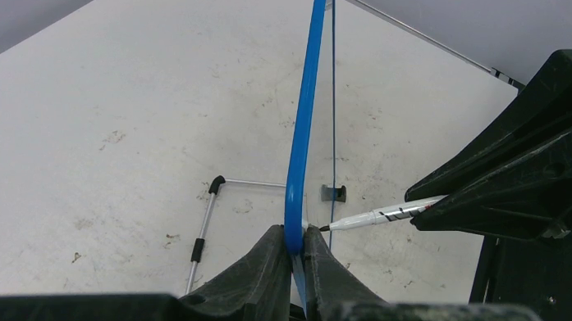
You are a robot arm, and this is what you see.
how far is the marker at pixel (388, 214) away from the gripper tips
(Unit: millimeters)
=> 90mm
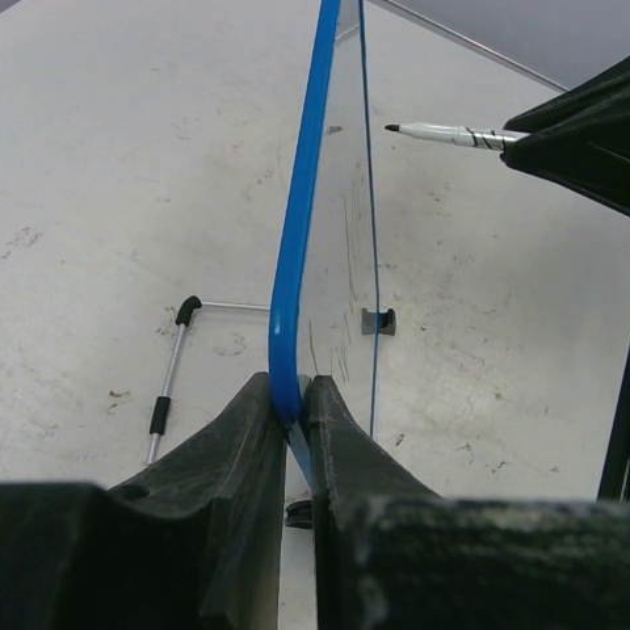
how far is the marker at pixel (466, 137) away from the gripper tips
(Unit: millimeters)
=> 189mm
